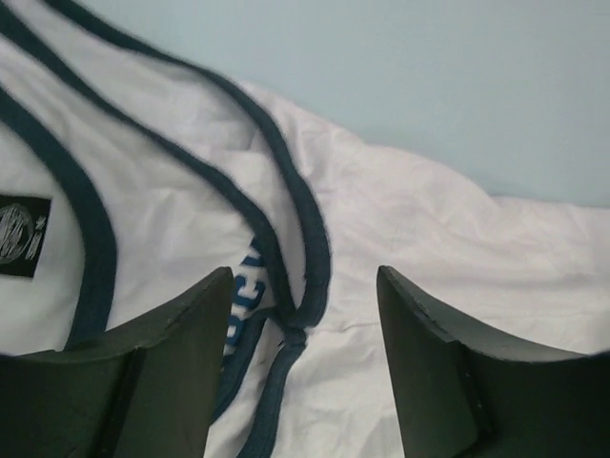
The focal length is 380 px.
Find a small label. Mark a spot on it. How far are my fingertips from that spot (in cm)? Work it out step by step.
Where the fingertips would meet: at (302, 273), depth ≈ 14.9 cm
Small label: at (24, 214), depth ≈ 18.1 cm
Forward = object depth - fingertip depth = 18.1 - 14.9 = 3.2 cm
Right of the fingertips ≈ -13.6 cm
Down from the fingertips ≈ -2.5 cm
Total distance = sqrt(forward^2 + right^2 + down^2) = sqrt(3.2^2 + (-13.6)^2 + (-2.5)^2) = 14.2 cm
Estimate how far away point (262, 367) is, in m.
0.223
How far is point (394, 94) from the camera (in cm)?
30.9
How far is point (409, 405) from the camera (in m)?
0.105
